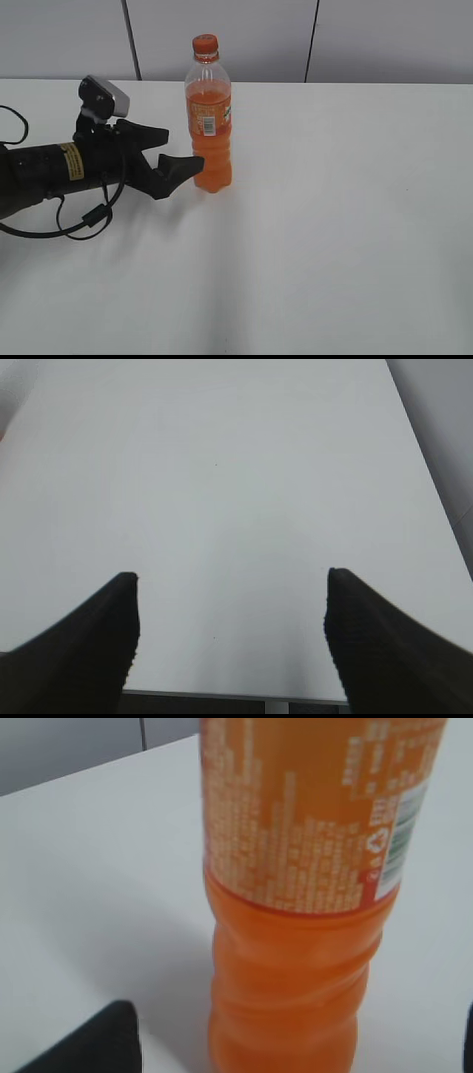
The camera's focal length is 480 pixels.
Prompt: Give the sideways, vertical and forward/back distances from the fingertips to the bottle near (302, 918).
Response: 0.0 centimeters right, 2.3 centimeters up, 1.0 centimeters forward

